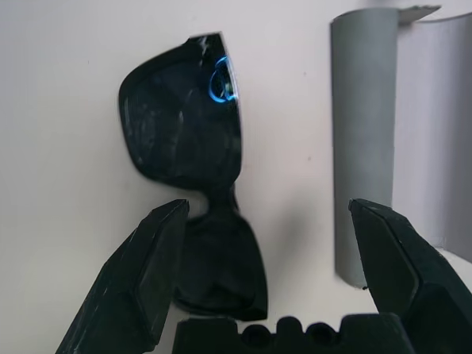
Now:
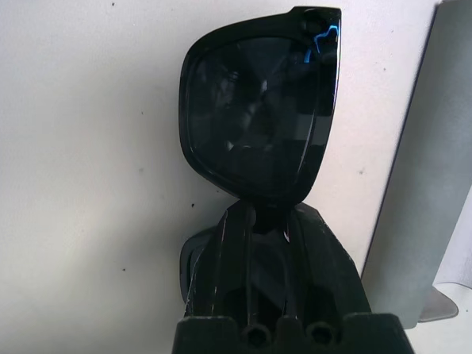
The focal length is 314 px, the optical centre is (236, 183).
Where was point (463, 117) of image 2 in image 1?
[369, 98]
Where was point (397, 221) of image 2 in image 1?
[346, 190]
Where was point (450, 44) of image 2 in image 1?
[346, 48]
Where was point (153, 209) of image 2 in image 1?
[146, 215]
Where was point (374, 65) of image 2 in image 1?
[296, 74]
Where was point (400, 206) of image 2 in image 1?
[344, 178]
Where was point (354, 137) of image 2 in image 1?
[295, 131]
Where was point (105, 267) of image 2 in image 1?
hidden
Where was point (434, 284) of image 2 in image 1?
hidden
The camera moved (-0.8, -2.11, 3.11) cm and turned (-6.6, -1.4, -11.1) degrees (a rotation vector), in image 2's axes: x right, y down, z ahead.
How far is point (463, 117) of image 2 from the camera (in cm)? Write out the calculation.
In image 1: (369, 98)
Lens distortion: small
Corrected for the turn = (369, 98) rotated by (6.6, 1.4, 11.1) degrees = (401, 87)
Shift in x = 401 − 463 = -62 px
Pixels from centre = 401 − 236 = 165 px
Depth = (focal length × move right − pixels from centre × move ahead) ÷ shift = (314 × (-0.8) − 165 × 3.11) ÷ (-62) = (-251.2 − 513.15) ÷ (-62) = -764.35 ÷ (-62) = 12.3 cm
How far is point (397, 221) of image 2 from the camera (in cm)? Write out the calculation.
In image 1: (346, 190)
Lens distortion: small
Corrected for the turn = (346, 190) rotated by (6.6, 1.4, 11.1) degrees = (355, 176)
Shift in y = 176 − 221 = -45 px
Pixels from centre = 176 − 183 = -7 px
Depth = (focal length × move down − pixels from centre × move ahead) ÷ shift = (314 × (-2.11) − (-7) × 3.11) ÷ (-45) = (-662.54 − (-21.77)) ÷ (-45) = -640.77 ÷ (-45) = 14.2 cm
